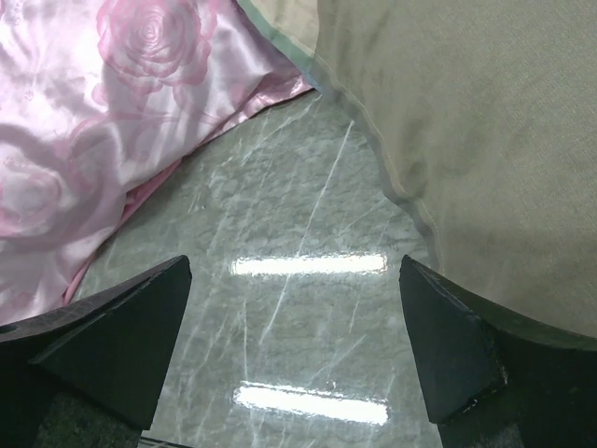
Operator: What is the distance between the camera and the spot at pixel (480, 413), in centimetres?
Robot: Its depth is about 8.1 cm.
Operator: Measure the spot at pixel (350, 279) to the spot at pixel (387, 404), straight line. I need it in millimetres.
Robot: Roughly 110 mm in a straight line.
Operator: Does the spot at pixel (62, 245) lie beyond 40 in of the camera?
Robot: no
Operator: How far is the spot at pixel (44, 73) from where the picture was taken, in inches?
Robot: Around 15.3 in.
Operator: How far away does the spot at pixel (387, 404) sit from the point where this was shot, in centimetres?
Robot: I'd say 30.5 cm.
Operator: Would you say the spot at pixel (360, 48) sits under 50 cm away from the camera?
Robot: yes
